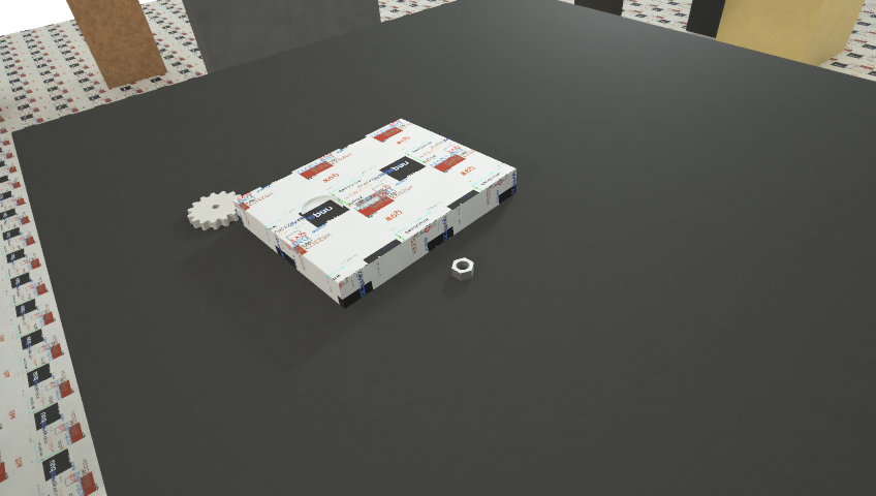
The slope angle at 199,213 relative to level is 1 degree.
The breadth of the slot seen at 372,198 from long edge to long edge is 1.2 cm.
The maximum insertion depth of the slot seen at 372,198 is 0.5 cm.
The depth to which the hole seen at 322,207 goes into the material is 0.3 cm.
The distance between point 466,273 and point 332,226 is 11.8 cm.
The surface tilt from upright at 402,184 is 90 degrees.
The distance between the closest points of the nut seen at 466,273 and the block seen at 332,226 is 3.0 cm.
